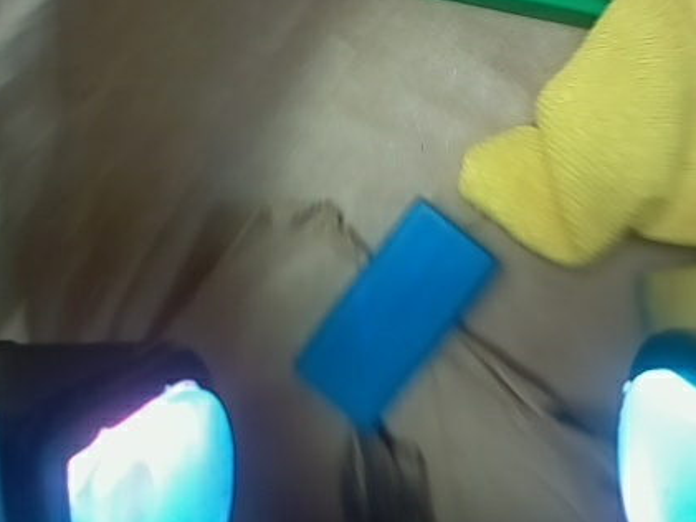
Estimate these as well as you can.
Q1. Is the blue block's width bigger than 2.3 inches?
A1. no

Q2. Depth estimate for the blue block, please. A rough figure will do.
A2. about 6 inches

